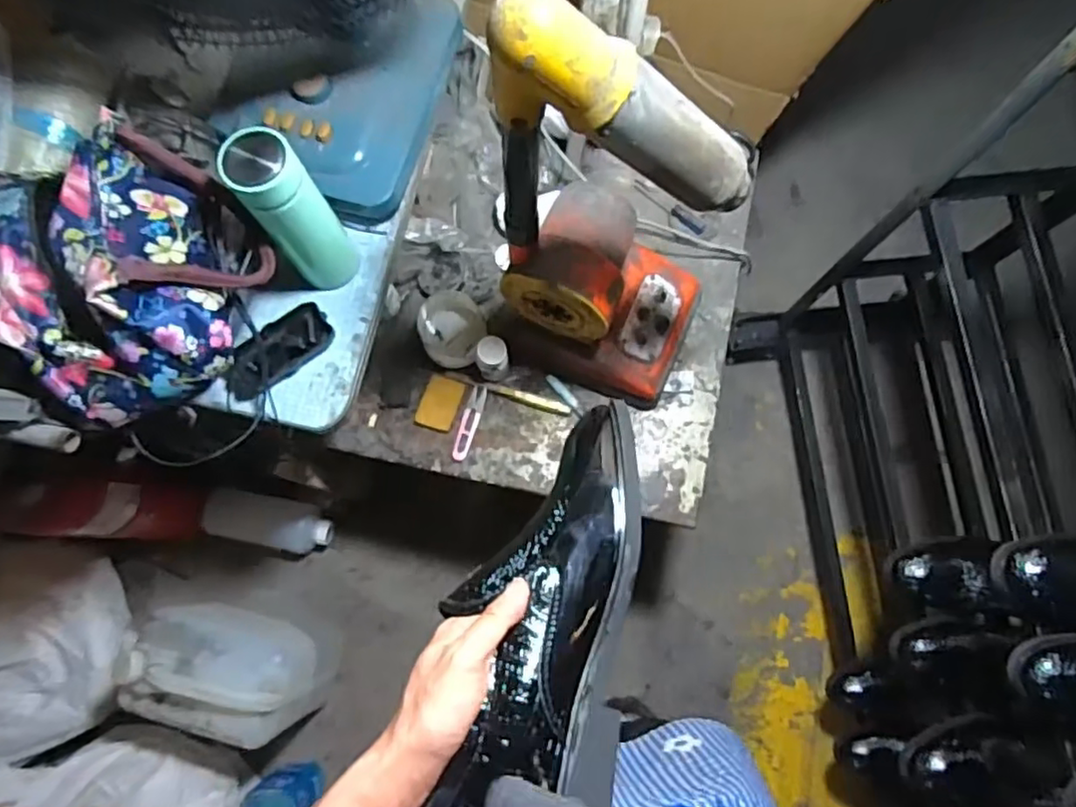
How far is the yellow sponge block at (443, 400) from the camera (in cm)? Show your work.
Endpoints: (449, 378), (430, 429)
Physical span ≈ 7.5 cm
Apparent span = √((449 − 430)² + (429 − 378)²) = 54 px
Focal length ≈ 650 px
Distance = focal length × physical span / apparent span = 650 × 7.5 / 54 = 90.3 cm
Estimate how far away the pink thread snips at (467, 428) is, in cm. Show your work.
Endpoints: (481, 385), (455, 462)
Physical span ≈ 11.0 cm
Apparent span = √((481 − 455)² + (462 − 385)²) = 81 px
Distance = focal length × physical span / apparent span = 650 × 11.0 / 81 = 88.3 cm
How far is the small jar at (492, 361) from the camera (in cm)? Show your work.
Endpoints: (492, 335), (492, 381)
Physical span ≈ 6.2 cm
Apparent span = 381 − 335 = 46 px
Distance = focal length × physical span / apparent span = 650 × 6.2 / 46 = 87.6 cm
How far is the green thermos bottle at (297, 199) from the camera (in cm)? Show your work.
Endpoints: (232, 133), (353, 279)
Physical span ≈ 18.4 cm
Apparent span = √((353 − 232)² + (279 − 133)²) = 190 px
Distance = focal length × physical span / apparent span = 650 × 18.4 / 190 = 62.9 cm
